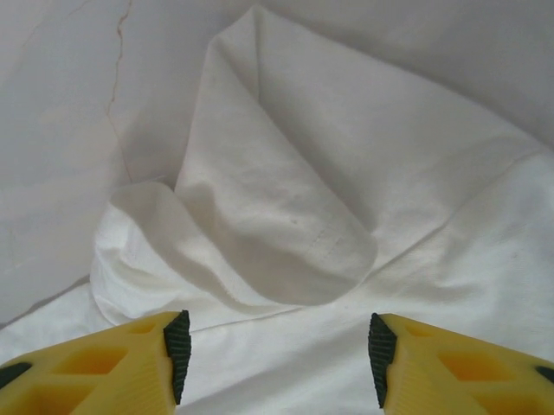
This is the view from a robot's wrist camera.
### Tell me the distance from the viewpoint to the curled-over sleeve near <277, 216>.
13.9 cm

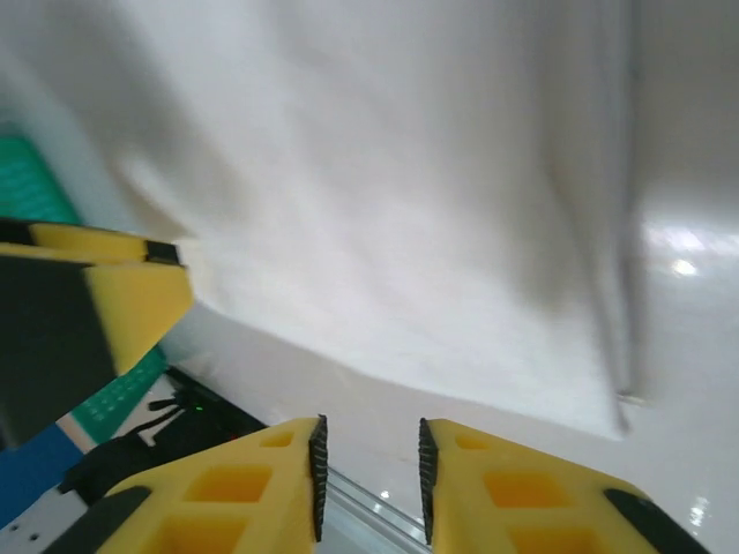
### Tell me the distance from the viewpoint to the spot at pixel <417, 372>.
20.0 cm

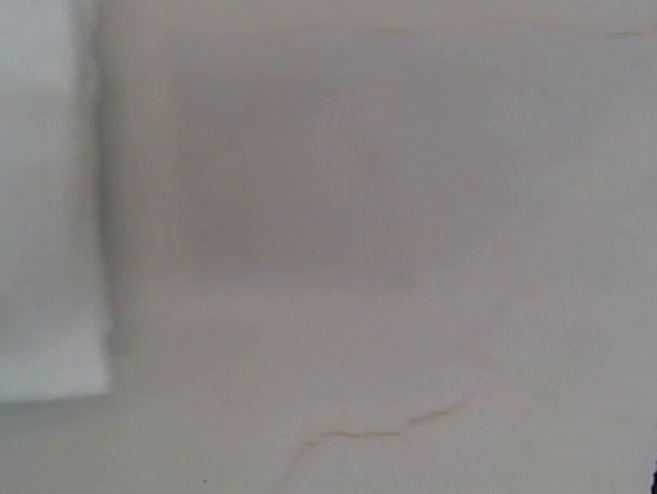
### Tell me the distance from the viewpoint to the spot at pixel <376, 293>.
31.6 cm

